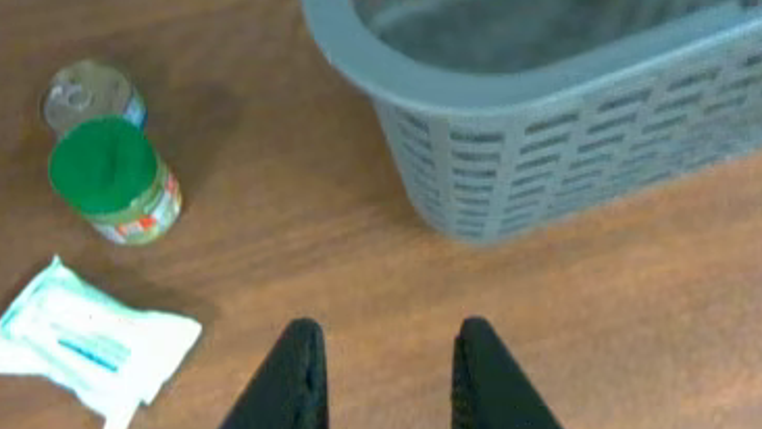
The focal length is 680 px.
- Is the claim 'the jar lid is not on the right side of the photo' correct?
- Yes
- The jar lid would fall on which page of a book spread, left or right, if the image is printed as-is?
- Left
